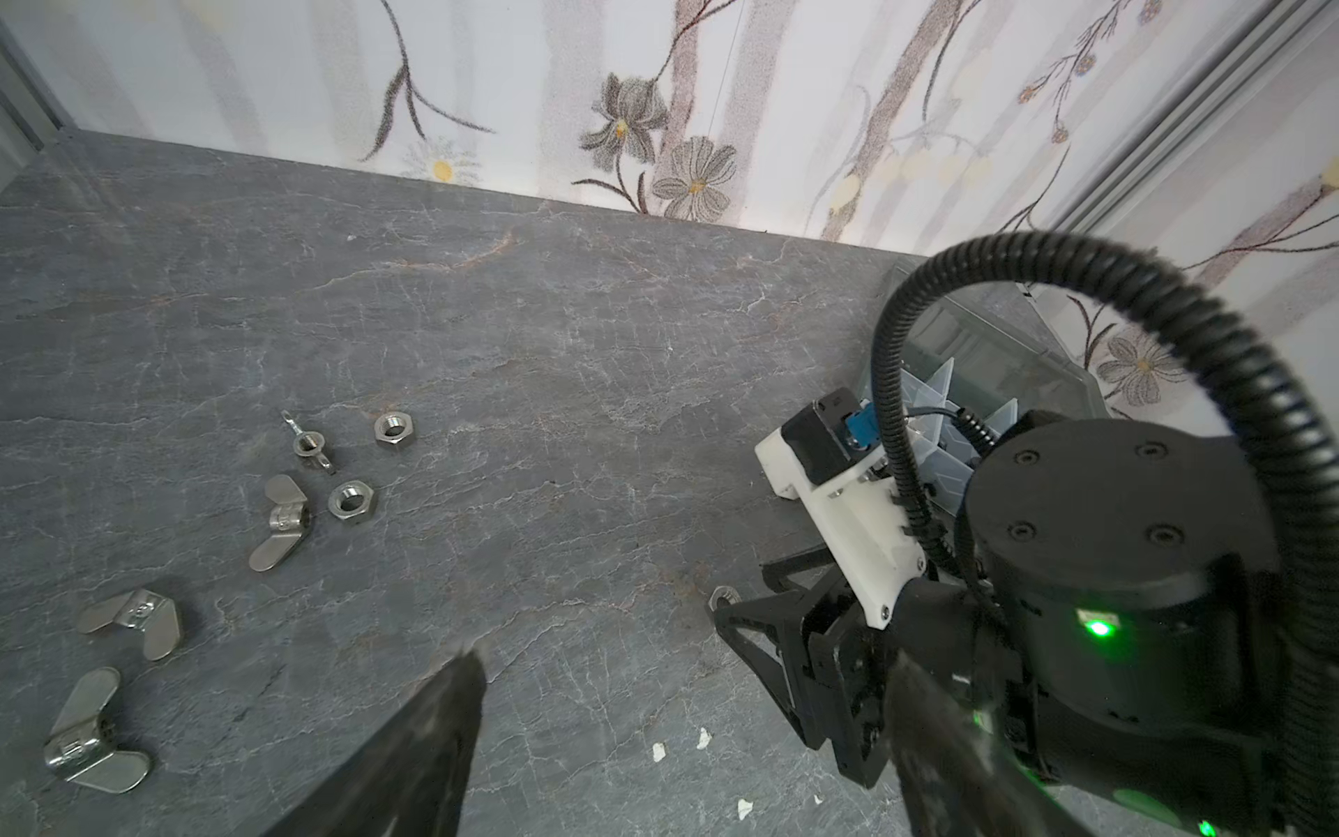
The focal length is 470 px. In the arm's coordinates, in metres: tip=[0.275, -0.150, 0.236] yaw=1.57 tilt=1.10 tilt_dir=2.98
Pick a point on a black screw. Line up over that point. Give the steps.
Black screw: pixel (1164, 536)
Where the gripper would land: (567, 739)
Offset right in the picture ≈ 0.104 m
Offset up in the picture ≈ 0.026 m
Picture right, in the arm's axes = (cos(yaw), sin(yaw)) = (cos(1.57), sin(1.57)) = (0.001, 1.000)
Picture up, in the arm's axes = (-sin(yaw), cos(yaw)) = (-1.000, 0.001)
Move = offset right * picture right + offset up * picture up = 0.104 * (0.001, 1.000) + 0.026 * (-1.000, 0.001) = (-0.026, 0.104) m
Target = tip + move = (0.275, -0.150) + (-0.026, 0.104) = (0.249, -0.046) m
Distance to move = sqrt((-0.026)^2 + 0.104^2) = 0.107 m
Lined up before moving (within 0.02 m)? 0.107 >= 0.02, so no
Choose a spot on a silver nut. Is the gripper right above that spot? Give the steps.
Silver nut: pixel (351, 498)
Where the gripper would land: (567, 739)
Offset right in the picture ≈ -0.156 m
Offset up in the picture ≈ 0.124 m
Picture right, in the arm's axes = (cos(yaw), sin(yaw)) = (cos(1.57), sin(1.57)) = (0.001, 1.000)
Picture up, in the arm's axes = (-sin(yaw), cos(yaw)) = (-1.000, 0.001)
Move = offset right * picture right + offset up * picture up = -0.156 * (0.001, 1.000) + 0.124 * (-1.000, 0.001) = (-0.124, -0.156) m
Target = tip + move = (0.275, -0.150) + (-0.124, -0.156) = (0.151, -0.306) m
Distance to move = sqrt((-0.124)^2 + (-0.156)^2) = 0.199 m
Lined up (within 0.02 m)? 0.199 >= 0.02, so no
